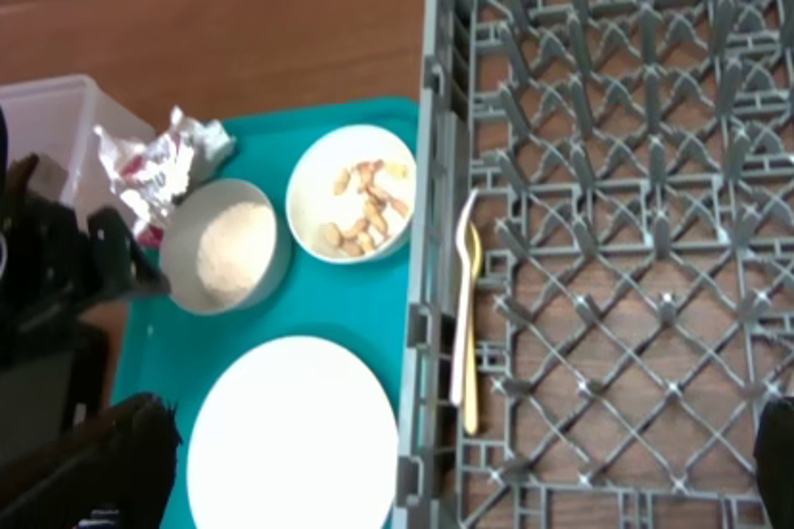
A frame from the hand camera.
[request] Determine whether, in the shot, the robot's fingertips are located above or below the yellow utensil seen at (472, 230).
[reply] Below.
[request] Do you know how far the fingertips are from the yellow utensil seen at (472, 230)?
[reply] About 37.9 cm.
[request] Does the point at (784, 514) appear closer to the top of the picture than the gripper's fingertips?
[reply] No.
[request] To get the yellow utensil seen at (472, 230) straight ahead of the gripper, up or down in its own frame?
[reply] Down.
